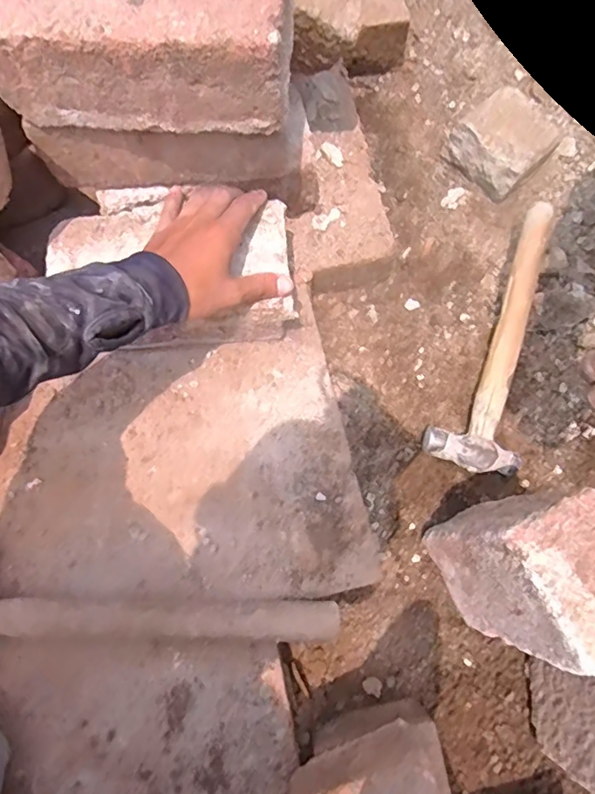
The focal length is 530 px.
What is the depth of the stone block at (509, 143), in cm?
66.4
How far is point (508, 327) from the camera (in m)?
0.56
